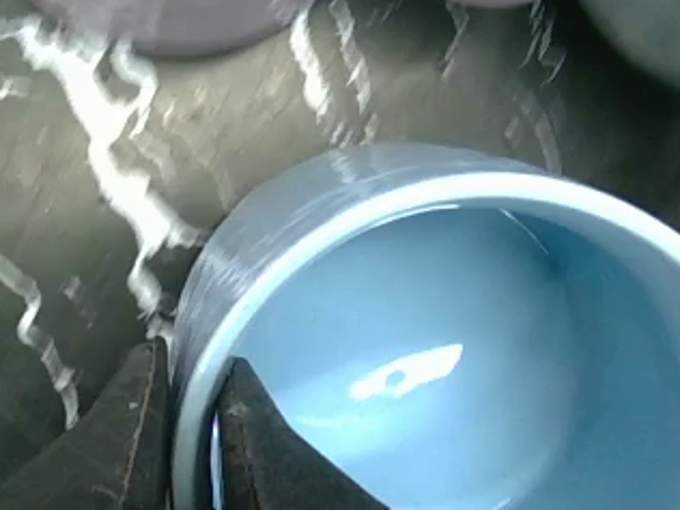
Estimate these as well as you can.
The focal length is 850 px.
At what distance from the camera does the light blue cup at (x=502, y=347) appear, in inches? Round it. ~8 inches
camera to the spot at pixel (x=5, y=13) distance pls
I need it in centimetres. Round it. ~19 centimetres
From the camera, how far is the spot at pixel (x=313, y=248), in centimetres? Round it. ~12 centimetres
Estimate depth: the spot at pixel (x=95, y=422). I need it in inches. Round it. ~4 inches
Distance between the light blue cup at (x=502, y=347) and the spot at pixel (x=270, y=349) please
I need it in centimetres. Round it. ~5 centimetres
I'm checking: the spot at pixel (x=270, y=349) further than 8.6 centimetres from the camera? yes
